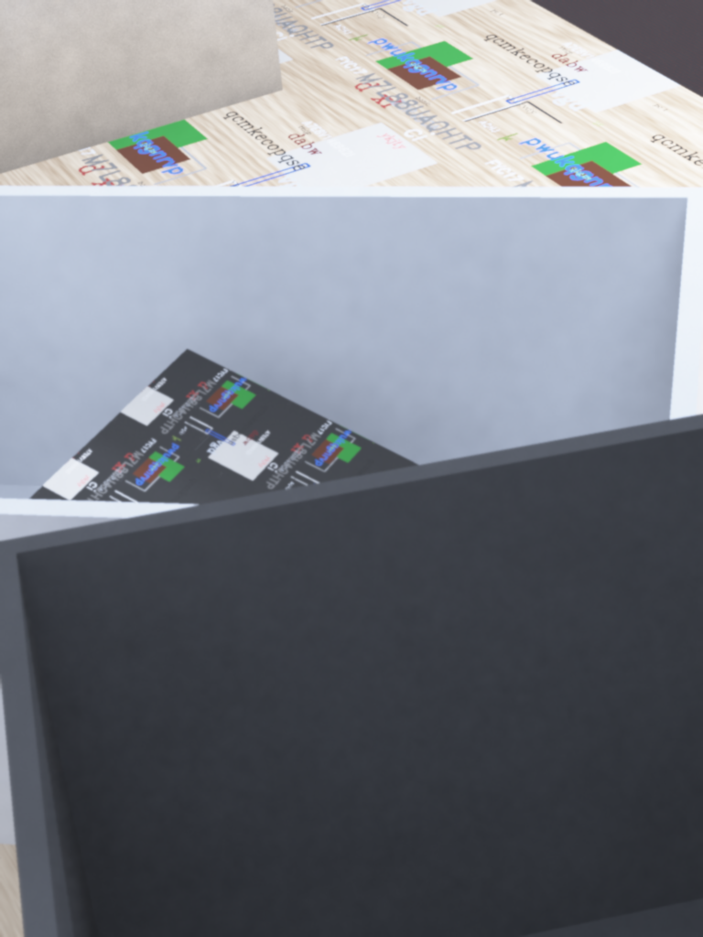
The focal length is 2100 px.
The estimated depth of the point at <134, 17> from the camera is 1.39 m.
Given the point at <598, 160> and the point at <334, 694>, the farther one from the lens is the point at <598, 160>.
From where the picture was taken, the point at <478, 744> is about 0.74 m away.
